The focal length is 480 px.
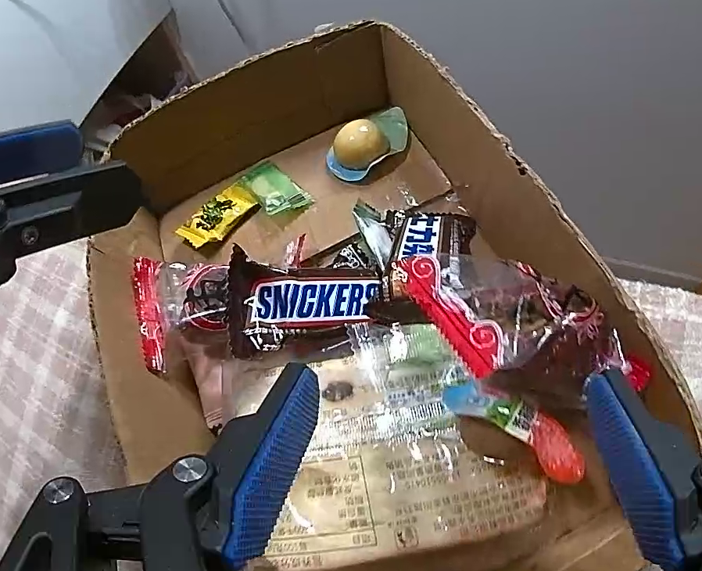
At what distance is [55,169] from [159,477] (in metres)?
0.134

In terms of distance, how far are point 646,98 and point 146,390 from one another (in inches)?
23.65

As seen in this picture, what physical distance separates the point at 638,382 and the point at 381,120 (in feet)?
0.617

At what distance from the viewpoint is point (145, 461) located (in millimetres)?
156

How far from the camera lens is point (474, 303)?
5.16 inches

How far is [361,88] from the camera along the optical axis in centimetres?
25.2

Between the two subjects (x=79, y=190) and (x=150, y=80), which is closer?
(x=79, y=190)

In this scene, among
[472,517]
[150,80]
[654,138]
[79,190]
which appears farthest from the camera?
[150,80]

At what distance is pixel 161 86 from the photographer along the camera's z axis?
2.413ft

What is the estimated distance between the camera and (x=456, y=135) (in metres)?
0.203

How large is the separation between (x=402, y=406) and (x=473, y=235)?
97 mm

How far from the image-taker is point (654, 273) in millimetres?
820

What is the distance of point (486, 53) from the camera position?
52.6cm

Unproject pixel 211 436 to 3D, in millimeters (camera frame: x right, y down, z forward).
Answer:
(-65, 67, 205)

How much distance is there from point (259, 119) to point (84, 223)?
15.0 cm

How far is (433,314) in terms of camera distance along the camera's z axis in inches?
5.44

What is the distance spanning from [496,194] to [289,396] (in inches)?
4.96

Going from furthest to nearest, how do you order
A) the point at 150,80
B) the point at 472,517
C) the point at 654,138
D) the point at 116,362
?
the point at 150,80, the point at 654,138, the point at 116,362, the point at 472,517

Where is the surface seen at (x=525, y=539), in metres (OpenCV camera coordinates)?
(0.062, 0.100, 0.160)

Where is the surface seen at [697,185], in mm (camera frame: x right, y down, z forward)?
(509, -144, 569)

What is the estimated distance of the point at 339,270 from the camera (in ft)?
0.633

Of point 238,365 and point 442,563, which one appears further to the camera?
point 238,365
